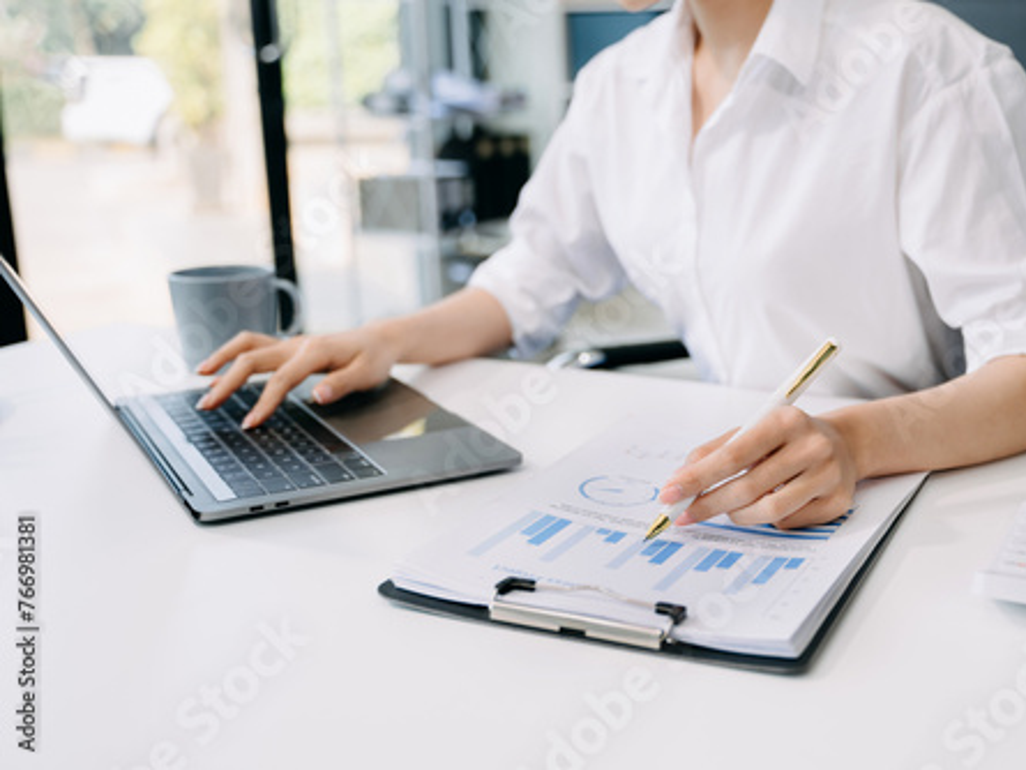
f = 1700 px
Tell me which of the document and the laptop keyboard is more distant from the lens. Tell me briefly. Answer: The laptop keyboard, it's more distant.
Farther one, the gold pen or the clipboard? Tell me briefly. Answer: The gold pen is farther.
